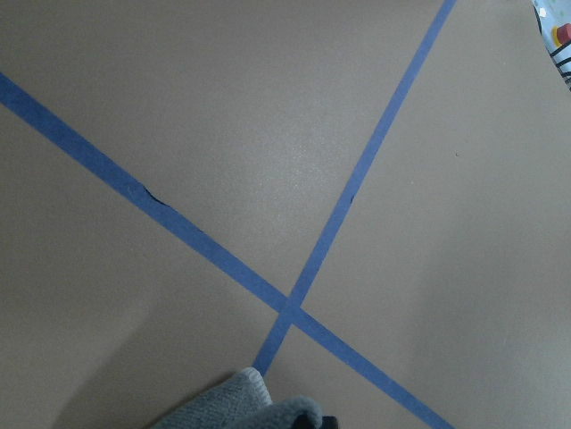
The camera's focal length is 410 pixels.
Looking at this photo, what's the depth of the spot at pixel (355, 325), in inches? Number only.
10.2
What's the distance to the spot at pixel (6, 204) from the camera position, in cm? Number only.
16.7
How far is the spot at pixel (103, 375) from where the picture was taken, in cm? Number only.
18.0
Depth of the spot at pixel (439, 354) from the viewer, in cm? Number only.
29.8
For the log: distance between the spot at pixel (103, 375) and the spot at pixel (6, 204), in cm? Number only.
8.2
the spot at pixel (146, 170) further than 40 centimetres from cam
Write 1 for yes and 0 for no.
0
